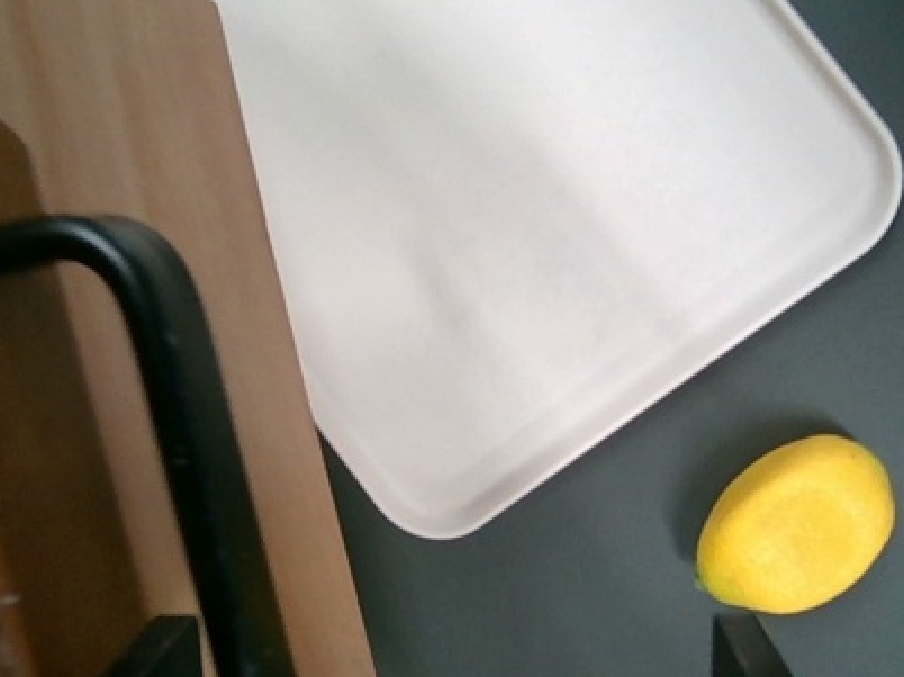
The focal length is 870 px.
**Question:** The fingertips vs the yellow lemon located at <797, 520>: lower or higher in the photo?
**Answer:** In the photo, the fingertips appear lower than the yellow lemon located at <797, 520>.

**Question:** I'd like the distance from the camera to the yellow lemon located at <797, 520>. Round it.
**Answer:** The depth is 13 inches.

